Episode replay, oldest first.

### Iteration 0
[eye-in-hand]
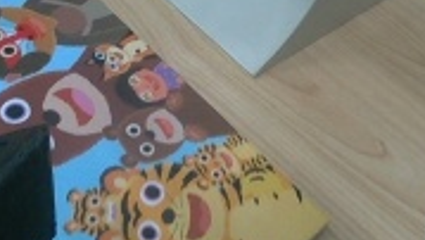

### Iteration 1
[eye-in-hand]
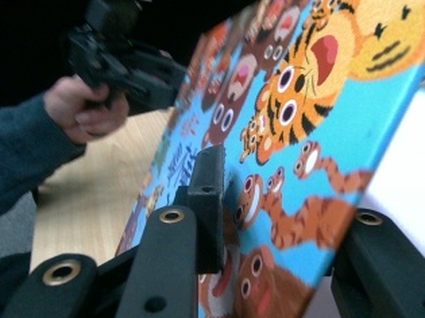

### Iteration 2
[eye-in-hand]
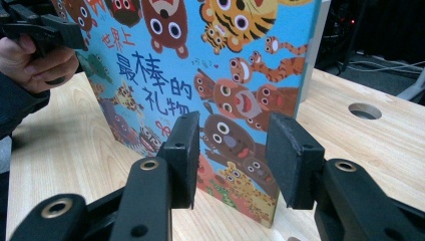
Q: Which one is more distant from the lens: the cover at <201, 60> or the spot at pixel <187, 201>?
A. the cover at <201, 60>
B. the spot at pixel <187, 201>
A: A
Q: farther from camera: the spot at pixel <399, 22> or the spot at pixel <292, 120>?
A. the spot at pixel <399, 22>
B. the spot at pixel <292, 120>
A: A
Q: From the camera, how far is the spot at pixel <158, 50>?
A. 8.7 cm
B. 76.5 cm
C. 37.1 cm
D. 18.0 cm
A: D
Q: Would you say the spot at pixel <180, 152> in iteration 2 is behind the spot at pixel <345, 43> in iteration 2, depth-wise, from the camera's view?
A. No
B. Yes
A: A
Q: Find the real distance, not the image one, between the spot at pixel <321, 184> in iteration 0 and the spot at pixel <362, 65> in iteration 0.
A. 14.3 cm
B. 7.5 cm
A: B
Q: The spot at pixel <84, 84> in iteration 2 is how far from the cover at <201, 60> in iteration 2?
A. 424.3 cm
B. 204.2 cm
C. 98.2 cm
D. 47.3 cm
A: D
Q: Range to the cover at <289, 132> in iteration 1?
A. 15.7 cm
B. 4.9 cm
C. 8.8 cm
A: C
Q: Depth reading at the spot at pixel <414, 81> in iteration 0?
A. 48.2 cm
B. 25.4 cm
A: B
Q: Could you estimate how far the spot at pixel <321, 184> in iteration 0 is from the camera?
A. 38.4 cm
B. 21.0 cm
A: B
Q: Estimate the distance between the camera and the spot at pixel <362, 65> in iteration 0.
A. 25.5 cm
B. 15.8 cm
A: A
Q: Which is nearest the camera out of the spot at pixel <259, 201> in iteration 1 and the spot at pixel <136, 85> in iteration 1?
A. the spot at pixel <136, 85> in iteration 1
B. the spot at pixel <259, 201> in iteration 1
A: B
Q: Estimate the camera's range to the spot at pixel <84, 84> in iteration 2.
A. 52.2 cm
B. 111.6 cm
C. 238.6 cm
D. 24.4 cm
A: A
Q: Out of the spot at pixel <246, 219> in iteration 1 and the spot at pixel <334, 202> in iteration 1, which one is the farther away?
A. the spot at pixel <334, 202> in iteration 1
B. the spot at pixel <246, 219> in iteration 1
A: B
